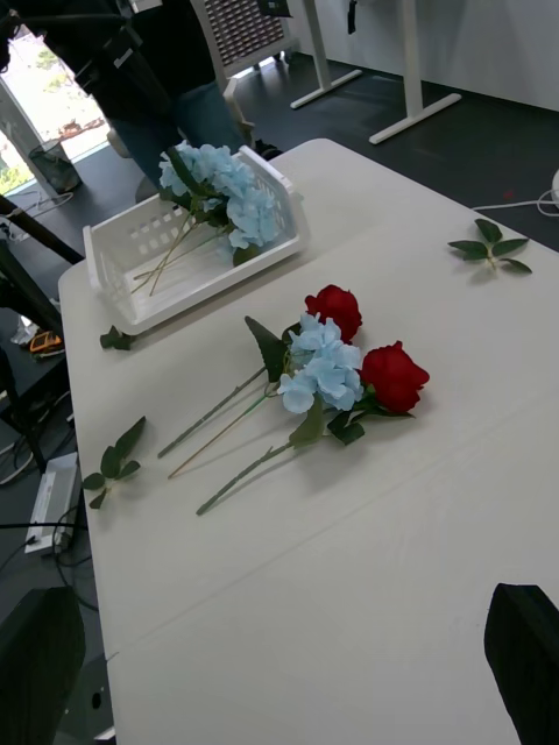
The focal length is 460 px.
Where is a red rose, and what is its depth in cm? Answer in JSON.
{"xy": [395, 378], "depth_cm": 51.0}
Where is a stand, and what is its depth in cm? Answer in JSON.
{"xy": [412, 82], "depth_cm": 242.8}
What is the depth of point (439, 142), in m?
2.376
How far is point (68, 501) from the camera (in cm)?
153.3
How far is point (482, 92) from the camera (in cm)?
247.5
